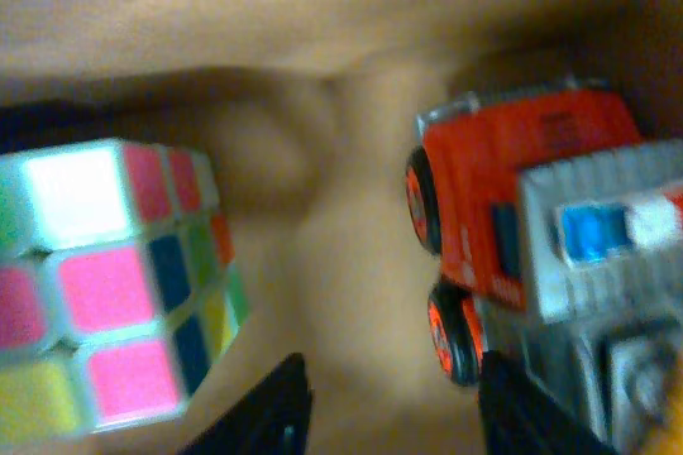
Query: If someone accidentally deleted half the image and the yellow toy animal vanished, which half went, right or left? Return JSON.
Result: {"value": "right"}
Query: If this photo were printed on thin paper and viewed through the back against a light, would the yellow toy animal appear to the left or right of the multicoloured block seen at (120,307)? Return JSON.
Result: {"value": "left"}
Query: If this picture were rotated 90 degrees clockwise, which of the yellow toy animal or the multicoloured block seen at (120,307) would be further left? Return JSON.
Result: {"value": "the yellow toy animal"}
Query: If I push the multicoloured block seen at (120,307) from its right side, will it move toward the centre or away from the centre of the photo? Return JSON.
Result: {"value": "away from the centre"}
